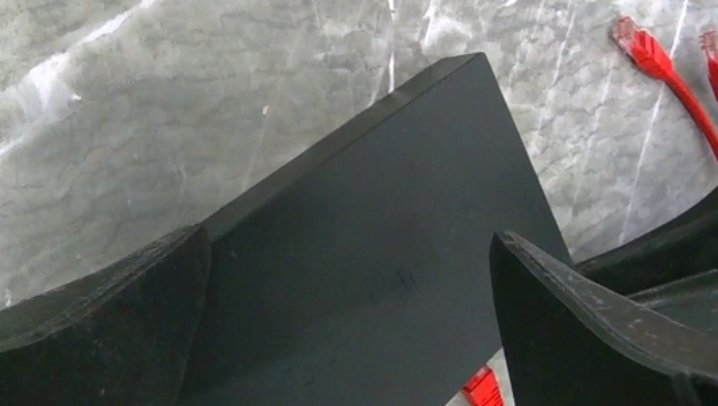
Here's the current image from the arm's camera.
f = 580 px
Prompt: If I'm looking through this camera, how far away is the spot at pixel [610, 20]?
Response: 27.0 centimetres

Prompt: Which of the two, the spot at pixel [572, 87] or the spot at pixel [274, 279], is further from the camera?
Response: The spot at pixel [572, 87]

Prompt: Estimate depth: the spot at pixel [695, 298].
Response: 20.2 centimetres

